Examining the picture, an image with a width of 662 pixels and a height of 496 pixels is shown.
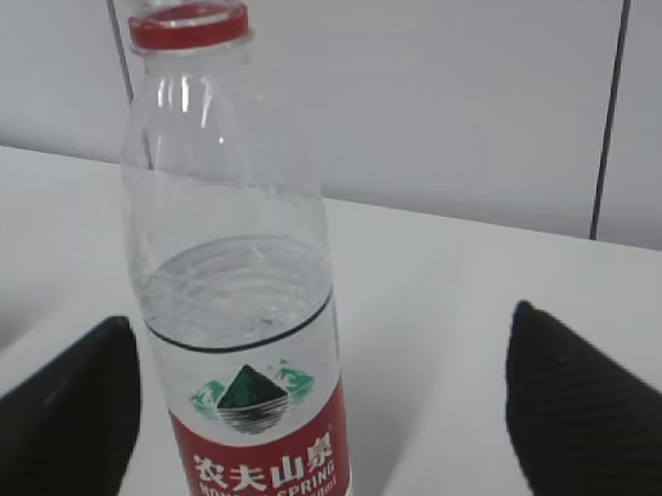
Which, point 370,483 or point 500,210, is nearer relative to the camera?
point 370,483

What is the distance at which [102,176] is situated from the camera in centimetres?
60.0

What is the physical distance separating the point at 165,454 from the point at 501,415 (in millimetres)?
170

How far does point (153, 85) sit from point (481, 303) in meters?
0.277

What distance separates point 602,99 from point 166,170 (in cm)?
33.2

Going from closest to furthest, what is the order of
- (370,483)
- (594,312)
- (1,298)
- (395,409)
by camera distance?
(370,483)
(395,409)
(594,312)
(1,298)

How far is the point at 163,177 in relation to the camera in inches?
6.96

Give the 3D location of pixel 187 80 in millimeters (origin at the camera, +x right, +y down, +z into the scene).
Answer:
(-38, -45, 166)

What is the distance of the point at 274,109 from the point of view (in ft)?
1.704

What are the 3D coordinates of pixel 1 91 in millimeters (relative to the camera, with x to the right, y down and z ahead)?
(-339, -161, 648)

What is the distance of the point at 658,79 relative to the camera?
15.44 inches

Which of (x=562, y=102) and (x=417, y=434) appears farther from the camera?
(x=562, y=102)

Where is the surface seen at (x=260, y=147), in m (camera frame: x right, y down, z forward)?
(-0.020, -0.029, 0.180)

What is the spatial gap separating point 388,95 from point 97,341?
1.315ft

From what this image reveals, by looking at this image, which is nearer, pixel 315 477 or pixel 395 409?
pixel 315 477

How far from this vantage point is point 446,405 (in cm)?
32.8

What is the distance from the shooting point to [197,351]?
192 mm

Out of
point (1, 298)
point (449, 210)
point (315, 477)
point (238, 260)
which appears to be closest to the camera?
point (238, 260)

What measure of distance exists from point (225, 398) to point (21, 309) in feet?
0.961

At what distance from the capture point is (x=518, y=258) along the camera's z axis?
0.431 m

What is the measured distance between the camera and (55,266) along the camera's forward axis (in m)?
0.473

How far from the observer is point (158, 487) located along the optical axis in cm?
30.1

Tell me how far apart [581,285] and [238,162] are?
29.5 cm
